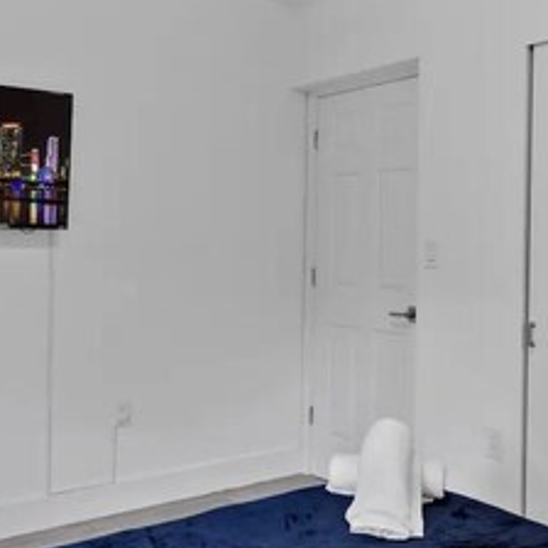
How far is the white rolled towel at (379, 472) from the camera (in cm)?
207.8
